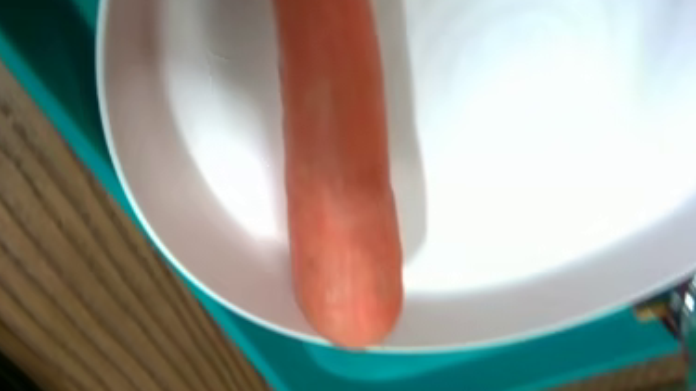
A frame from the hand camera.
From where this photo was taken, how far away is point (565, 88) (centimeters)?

The distance between the lens and point (565, 88) is 16.2 cm.

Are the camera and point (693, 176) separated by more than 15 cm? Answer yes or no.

Yes

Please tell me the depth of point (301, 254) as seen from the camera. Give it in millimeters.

The estimated depth of point (301, 254) from the camera is 150 mm.

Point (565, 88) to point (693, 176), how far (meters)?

A straight line from point (565, 88) to point (693, 176) would be 0.058 m long.

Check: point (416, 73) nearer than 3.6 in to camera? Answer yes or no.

No

